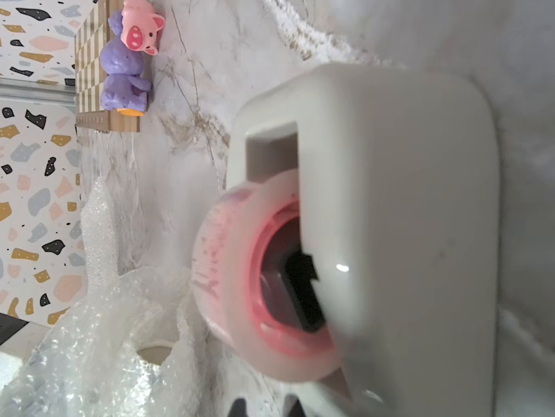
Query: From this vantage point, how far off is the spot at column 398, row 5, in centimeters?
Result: about 11.4 centimeters
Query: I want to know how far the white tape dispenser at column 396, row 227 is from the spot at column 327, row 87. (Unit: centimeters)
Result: about 3.0 centimeters
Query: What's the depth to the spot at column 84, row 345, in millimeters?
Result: about 189 millimeters
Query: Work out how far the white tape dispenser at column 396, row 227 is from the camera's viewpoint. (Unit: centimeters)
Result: about 7.2 centimeters
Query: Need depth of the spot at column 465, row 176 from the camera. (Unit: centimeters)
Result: about 8.3 centimeters
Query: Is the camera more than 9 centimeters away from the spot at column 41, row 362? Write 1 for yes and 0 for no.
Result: 1
